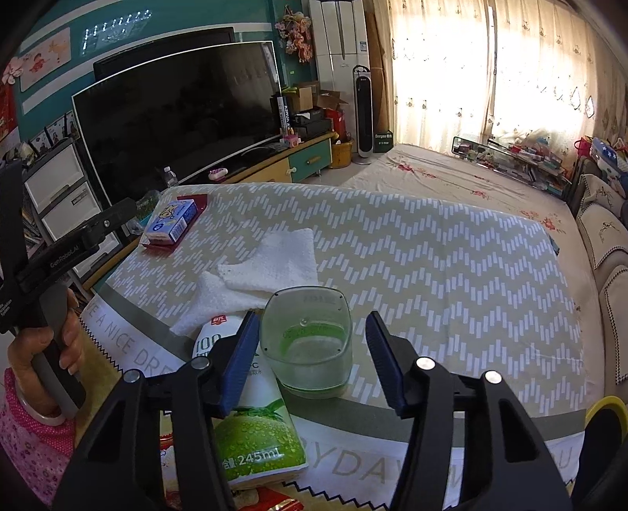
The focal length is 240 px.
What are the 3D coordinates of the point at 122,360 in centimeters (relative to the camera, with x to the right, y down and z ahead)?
(-19.6, 10.7, 17.6)

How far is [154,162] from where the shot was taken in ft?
3.780

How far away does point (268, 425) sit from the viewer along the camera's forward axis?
94mm

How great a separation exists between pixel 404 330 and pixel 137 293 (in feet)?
0.989

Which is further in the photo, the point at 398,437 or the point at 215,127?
the point at 215,127

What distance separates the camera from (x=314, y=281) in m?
0.221

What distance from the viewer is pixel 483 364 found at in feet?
0.469

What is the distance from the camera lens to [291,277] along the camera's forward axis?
0.214 m

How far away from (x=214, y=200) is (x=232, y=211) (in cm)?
5.3

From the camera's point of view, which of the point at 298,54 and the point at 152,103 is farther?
the point at 298,54

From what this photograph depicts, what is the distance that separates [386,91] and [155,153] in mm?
2243

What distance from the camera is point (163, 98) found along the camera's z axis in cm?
99.9

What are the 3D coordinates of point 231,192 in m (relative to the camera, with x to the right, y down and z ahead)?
(-0.121, -0.096, 0.340)

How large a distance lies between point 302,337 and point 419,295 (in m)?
0.125

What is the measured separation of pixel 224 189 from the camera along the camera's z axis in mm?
349

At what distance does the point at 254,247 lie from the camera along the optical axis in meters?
0.276
